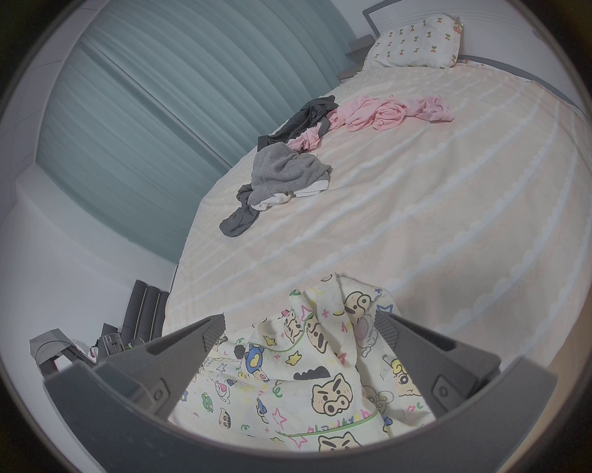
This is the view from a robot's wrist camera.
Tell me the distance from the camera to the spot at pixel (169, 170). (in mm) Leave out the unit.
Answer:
1234
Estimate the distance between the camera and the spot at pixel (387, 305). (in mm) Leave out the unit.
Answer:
163
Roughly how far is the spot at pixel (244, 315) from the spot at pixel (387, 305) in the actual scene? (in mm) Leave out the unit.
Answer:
258
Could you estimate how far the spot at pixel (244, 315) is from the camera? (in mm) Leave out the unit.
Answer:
291
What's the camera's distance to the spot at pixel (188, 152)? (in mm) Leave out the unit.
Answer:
1188
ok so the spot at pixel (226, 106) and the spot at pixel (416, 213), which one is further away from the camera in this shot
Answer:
spot at pixel (226, 106)
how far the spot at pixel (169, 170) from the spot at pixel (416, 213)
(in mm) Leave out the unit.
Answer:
1857
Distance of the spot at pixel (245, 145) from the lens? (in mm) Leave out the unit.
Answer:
1291
